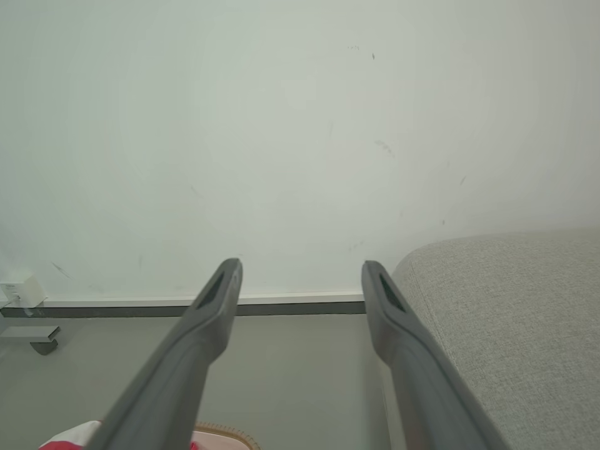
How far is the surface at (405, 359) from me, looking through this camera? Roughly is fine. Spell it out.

Seven centimetres

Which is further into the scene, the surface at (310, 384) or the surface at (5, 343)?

The surface at (5, 343)

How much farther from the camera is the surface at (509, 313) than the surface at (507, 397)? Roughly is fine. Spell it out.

Six centimetres

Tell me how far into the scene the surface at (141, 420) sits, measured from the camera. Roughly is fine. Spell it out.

Six centimetres

